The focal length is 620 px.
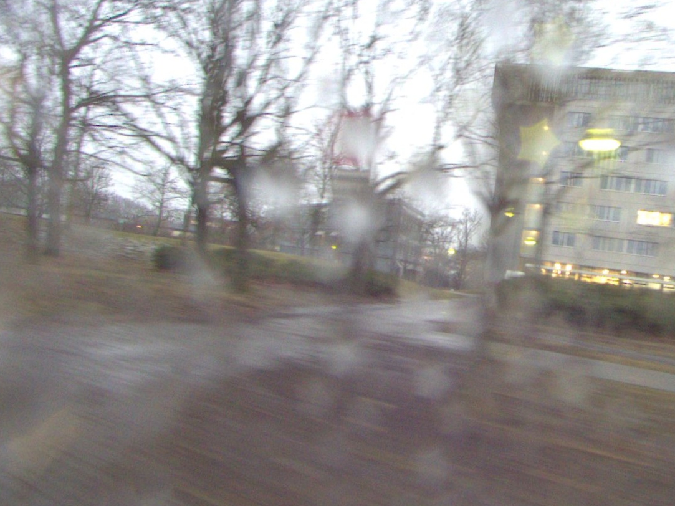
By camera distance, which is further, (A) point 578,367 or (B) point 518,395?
(A) point 578,367

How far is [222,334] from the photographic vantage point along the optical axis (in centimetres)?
1067

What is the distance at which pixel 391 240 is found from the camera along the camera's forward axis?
640cm

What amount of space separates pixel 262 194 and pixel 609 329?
17347 millimetres

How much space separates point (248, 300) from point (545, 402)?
10604mm

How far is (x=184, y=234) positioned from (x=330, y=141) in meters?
30.1

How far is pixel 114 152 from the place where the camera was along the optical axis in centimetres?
2970

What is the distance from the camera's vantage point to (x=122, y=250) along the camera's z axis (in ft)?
110

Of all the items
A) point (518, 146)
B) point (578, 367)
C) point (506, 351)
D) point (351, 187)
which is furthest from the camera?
point (506, 351)

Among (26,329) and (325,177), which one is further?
(26,329)

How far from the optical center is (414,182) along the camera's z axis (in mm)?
6353

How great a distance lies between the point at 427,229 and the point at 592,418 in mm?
2642

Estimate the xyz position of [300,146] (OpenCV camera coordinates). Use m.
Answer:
(-0.35, -1.03, 6.39)

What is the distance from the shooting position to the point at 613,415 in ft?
21.3

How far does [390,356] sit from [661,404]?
3.89 metres

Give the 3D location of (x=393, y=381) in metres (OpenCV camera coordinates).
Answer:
(0.64, 1.41, 6.94)

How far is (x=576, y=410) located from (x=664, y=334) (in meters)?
15.4

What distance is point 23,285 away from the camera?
14.3m

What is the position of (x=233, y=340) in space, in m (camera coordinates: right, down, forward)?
(-1.60, 1.34, 10.06)

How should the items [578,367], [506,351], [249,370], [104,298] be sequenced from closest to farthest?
1. [249,370]
2. [578,367]
3. [506,351]
4. [104,298]

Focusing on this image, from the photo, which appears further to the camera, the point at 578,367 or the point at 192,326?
the point at 192,326

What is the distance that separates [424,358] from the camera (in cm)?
952

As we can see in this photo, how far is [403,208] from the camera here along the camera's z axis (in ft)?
21.0
